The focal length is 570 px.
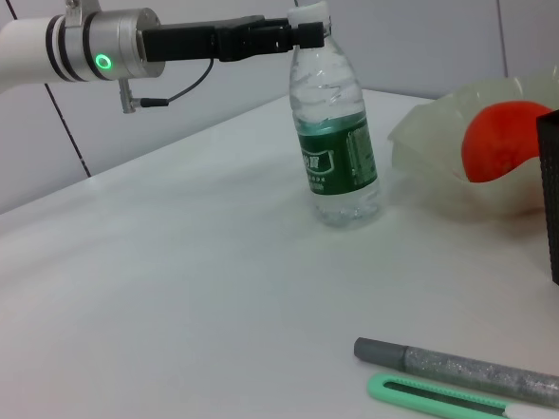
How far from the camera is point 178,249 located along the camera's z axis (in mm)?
554

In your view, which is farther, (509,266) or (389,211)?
(389,211)

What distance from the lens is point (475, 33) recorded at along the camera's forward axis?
636mm

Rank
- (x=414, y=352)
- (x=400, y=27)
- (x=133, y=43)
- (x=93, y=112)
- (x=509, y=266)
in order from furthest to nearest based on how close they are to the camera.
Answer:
1. (x=93, y=112)
2. (x=400, y=27)
3. (x=133, y=43)
4. (x=509, y=266)
5. (x=414, y=352)

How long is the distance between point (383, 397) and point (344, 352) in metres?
0.051

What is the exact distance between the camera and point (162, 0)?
2.752 ft

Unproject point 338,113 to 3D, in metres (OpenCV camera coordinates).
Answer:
(0.046, -0.075, 0.449)

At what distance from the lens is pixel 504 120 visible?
0.443 metres

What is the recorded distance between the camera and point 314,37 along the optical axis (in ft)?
1.407

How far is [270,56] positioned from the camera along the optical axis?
93.8cm

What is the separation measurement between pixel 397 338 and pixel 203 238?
26.0 cm

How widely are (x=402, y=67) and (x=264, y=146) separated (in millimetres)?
214

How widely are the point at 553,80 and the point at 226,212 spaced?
337 mm

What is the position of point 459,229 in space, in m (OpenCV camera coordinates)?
(0.139, 0.015, 0.447)

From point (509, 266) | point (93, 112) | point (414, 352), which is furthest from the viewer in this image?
point (93, 112)

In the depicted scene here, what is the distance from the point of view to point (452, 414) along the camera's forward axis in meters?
0.288

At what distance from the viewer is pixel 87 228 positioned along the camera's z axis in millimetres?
669

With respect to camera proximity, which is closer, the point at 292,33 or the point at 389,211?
the point at 292,33

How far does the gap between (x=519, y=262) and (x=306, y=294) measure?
5.84 inches

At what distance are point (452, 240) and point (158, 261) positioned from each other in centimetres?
26.9

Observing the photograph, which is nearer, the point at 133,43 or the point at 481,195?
the point at 481,195

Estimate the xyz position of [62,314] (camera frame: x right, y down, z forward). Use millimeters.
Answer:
(-189, 91, 505)

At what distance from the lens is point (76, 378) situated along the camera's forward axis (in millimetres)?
413
